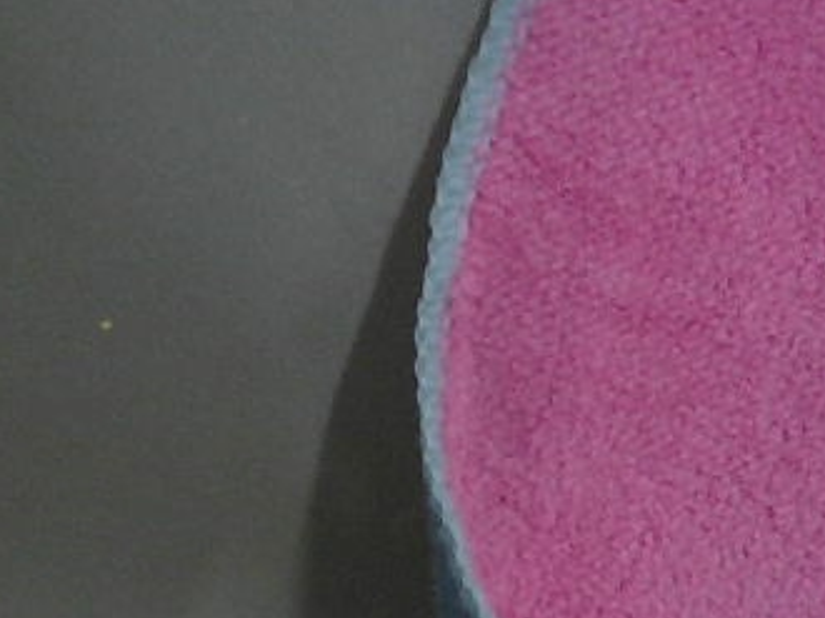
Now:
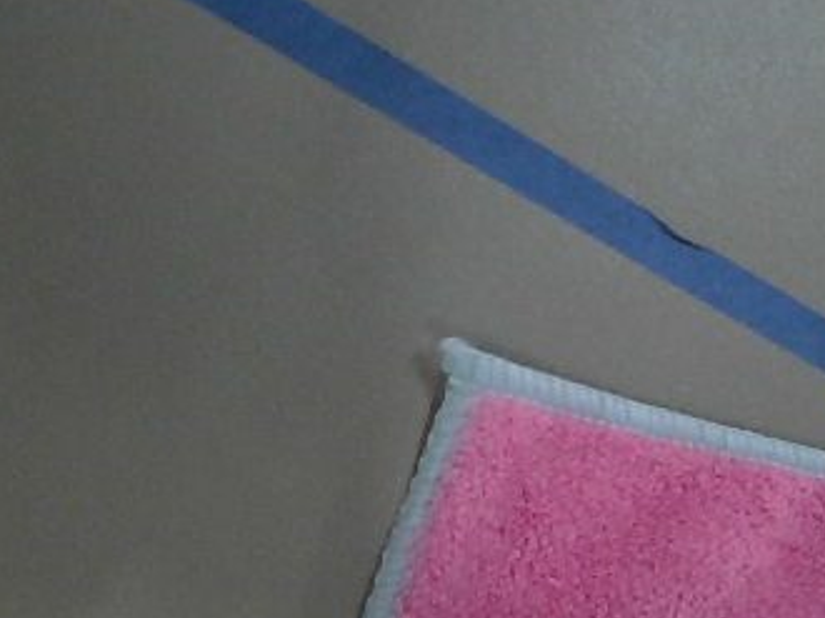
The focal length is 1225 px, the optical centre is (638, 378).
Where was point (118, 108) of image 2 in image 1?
out of view
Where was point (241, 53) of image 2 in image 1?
out of view
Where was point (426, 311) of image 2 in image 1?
out of view
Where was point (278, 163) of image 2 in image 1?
out of view
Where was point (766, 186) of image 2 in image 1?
out of view
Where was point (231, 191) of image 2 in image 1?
out of view
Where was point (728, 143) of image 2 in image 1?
out of view
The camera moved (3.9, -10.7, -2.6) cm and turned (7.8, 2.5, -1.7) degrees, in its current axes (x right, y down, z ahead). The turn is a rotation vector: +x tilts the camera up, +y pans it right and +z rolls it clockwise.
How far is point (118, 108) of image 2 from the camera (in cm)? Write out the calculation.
In image 1: out of view, so can't triangulate
Depth by eye: about 19.5 cm
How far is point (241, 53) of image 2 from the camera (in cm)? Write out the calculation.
In image 1: out of view, so can't triangulate
Depth by eye: about 20.2 cm
